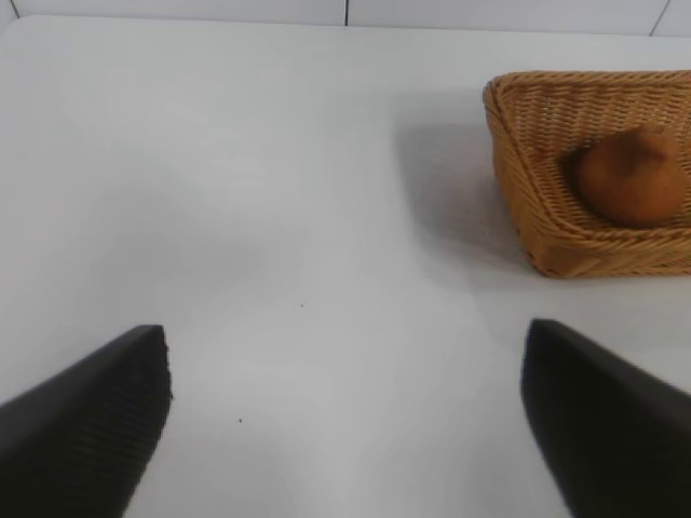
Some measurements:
The distance between the camera and the spot at pixel (157, 272) comes out to 421 millimeters.
The distance of the spot at pixel (354, 132) from the spot at pixel (409, 278) is about 181 millimeters.
The camera depth at the spot at pixel (409, 278) is 431 millimeters.
Relative to the camera, the spot at pixel (360, 235) sits at a depth of 457 millimeters.
The spot at pixel (167, 313) lies at roughly 398 millimeters from the camera.
The spot at pixel (232, 180) lies at roughly 489 millimeters from the camera.
Going straight from the spot at pixel (167, 313) to the spot at pixel (232, 180) covers 141 millimeters.
In camera coordinates, the spot at pixel (354, 132) has a depth of 543 millimeters.
